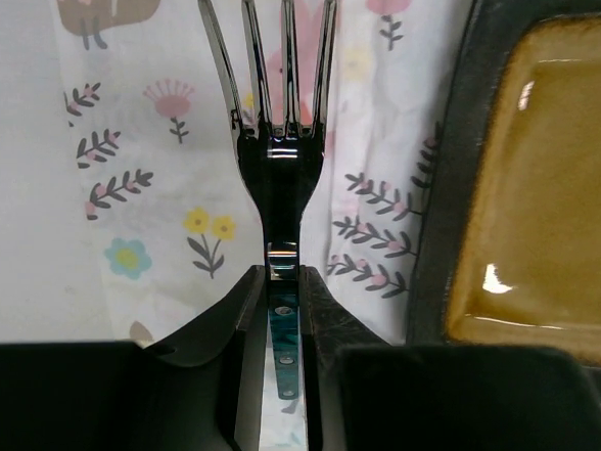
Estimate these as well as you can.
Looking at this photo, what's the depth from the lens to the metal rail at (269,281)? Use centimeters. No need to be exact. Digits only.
metal rail not found
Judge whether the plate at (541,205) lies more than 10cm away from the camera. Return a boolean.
true
